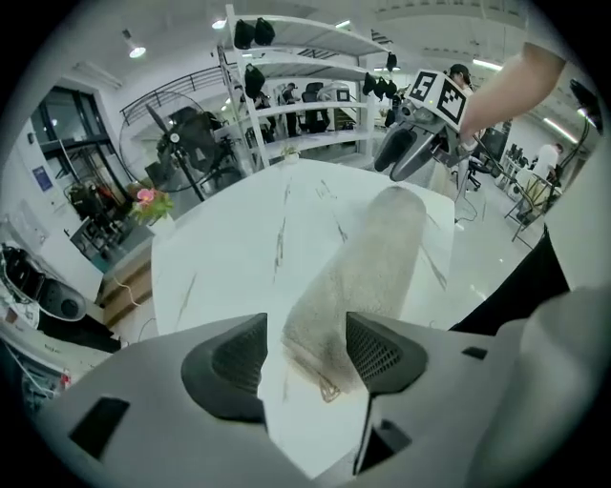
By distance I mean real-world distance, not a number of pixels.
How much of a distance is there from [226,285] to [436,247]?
380mm

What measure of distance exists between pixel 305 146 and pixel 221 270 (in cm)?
143.8

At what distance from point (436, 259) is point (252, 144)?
1.979 m

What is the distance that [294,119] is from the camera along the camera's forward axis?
2.299 meters

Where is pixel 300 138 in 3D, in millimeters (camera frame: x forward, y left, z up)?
(1506, 76, 1253)

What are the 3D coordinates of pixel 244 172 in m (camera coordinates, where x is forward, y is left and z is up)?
(1.921, 0.914, 1.057)

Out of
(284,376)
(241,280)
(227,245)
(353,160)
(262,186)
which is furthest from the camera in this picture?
(353,160)

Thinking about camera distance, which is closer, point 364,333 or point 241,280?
point 364,333

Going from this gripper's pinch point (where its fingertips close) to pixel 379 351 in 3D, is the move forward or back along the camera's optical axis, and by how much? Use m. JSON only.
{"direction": "back", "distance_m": 0.052}

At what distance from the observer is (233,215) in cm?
35.7

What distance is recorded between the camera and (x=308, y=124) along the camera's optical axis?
2.074 m

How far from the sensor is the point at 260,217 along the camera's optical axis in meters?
0.334

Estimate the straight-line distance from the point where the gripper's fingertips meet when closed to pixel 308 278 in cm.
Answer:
10.2

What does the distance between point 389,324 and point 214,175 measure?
2455 mm

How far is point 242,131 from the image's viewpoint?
50.60 inches

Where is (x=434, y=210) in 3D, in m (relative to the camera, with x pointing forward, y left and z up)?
(0.279, -0.312, 0.080)

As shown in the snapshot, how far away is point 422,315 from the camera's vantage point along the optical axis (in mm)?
151

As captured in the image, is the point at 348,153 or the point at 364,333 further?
the point at 348,153

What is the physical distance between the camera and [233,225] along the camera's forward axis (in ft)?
1.077

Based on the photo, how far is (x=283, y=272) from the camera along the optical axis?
0.226 metres

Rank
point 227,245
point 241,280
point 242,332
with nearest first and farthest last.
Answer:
point 242,332, point 241,280, point 227,245

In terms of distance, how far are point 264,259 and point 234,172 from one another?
2305 millimetres

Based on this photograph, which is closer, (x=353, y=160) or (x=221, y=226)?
(x=221, y=226)

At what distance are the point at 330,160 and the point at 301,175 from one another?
2074 millimetres

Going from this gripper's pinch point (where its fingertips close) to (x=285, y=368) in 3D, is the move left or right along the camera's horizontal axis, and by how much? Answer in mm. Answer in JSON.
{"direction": "left", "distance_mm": 32}

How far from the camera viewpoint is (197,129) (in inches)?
41.97

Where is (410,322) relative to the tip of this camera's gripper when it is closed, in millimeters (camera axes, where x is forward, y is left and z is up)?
(38, -126, -50)
